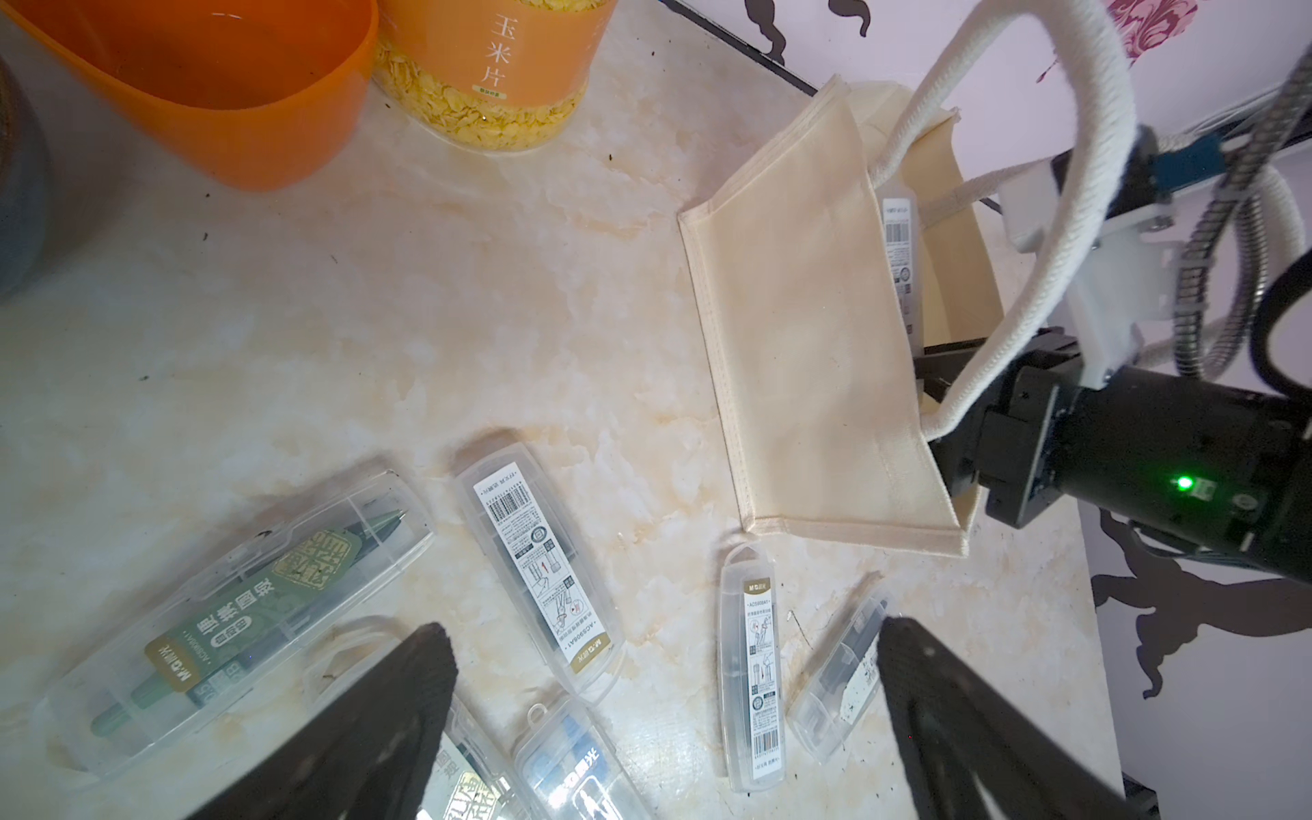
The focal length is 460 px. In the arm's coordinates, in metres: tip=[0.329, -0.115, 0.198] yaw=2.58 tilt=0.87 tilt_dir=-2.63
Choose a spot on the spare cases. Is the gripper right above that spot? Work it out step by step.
Spare cases: pixel (541, 568)
Going straight down, the gripper lands at: (499, 576)
Error right in the picture ~ 0.020 m
Error up in the picture ~ 0.003 m
Picture right, in the arm's axes = (cos(yaw), sin(yaw)) = (cos(2.58), sin(2.58)) = (-0.846, 0.533)
Picture up, in the arm's axes = (-sin(yaw), cos(yaw)) = (-0.533, -0.846)
Move = error right * picture right + error up * picture up = 0.020 * (-0.846, 0.533) + 0.003 * (-0.533, -0.846) = (-0.019, 0.008) m
Goal = tip + move = (0.329, -0.115) + (-0.019, 0.008) = (0.310, -0.107) m
Length of the move = sqrt((-0.019)**2 + 0.008**2) = 0.021 m
Lined up (within 0.02 m)? 0.021 >= 0.02, so no
